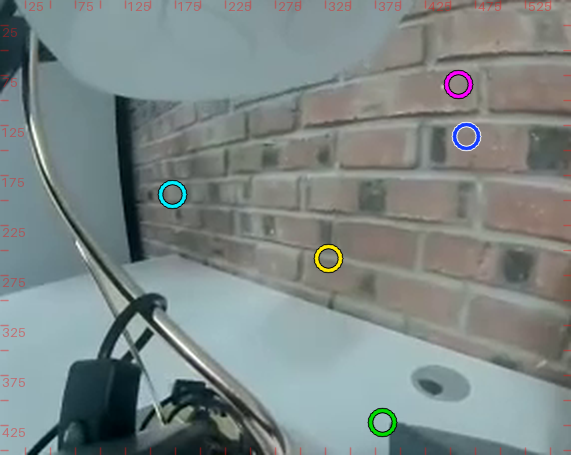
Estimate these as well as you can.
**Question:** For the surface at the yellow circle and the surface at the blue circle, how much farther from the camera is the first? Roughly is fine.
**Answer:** 15 centimeters

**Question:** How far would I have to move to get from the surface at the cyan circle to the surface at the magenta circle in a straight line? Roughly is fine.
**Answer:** 67 centimeters

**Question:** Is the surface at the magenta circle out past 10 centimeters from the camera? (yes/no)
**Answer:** yes

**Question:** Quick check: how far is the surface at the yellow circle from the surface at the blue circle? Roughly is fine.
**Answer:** 24 centimeters

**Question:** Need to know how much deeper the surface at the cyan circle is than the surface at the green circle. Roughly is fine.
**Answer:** 56 centimeters

